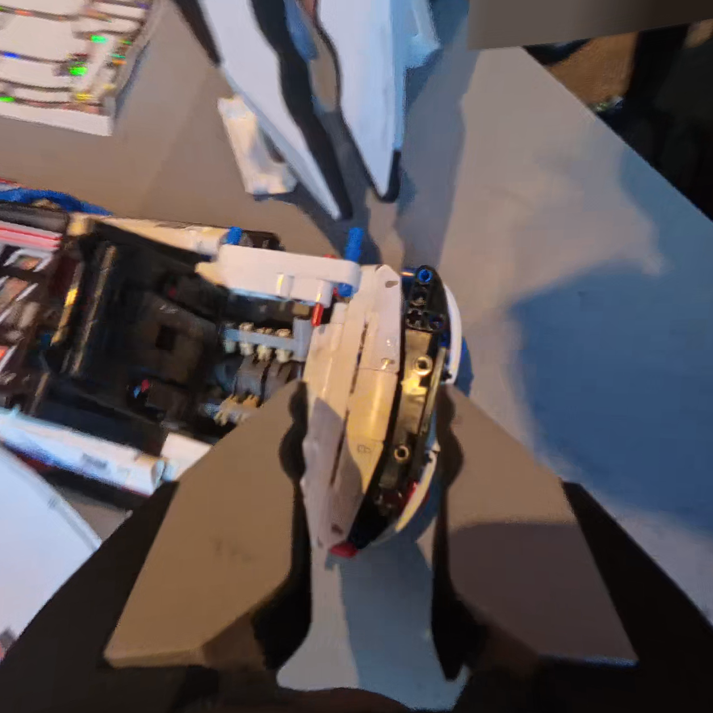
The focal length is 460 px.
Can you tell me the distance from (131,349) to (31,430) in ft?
0.237

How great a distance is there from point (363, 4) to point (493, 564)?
15.3 cm

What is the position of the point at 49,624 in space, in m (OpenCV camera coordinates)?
(-0.045, 0.039, 0.063)

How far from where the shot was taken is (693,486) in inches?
6.53

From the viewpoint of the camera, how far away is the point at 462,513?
0.267ft

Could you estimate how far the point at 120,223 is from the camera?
0.641 feet

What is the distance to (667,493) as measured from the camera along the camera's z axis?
167mm

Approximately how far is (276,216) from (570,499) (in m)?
0.201

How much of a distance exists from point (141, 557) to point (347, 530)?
8.4 cm

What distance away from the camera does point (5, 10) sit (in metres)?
0.322

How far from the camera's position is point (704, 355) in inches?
7.10

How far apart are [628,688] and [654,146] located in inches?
12.84

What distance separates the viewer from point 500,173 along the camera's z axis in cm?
22.3

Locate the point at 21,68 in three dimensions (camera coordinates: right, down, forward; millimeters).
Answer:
(-193, -161, 306)

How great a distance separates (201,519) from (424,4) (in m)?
0.198

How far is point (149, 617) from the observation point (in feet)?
0.206

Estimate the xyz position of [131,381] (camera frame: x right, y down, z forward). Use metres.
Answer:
(-0.070, 0.010, 0.147)

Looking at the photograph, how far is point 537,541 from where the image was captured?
0.074 metres
